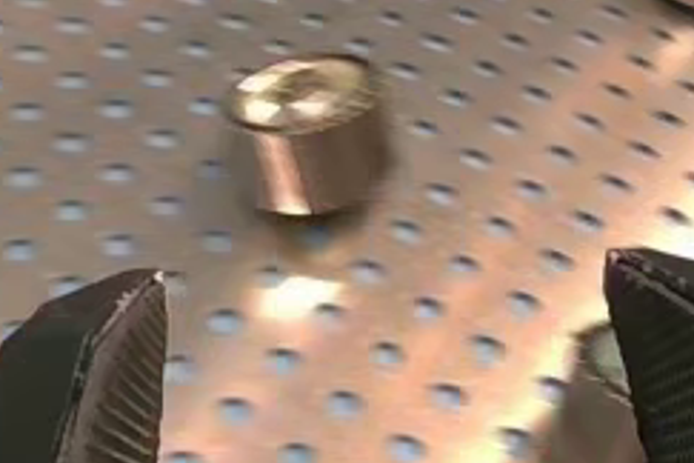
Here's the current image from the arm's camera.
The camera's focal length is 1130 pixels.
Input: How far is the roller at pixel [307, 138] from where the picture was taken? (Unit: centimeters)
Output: 24.0 cm.
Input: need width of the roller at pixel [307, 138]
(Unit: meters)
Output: 0.031 m.
